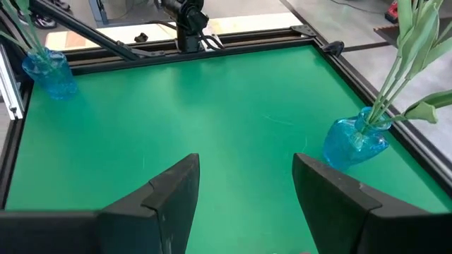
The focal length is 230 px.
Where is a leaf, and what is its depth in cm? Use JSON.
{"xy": [422, 112], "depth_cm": 22.9}
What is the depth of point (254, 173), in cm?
41.6
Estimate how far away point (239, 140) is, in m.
0.455
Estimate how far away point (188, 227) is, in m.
0.085
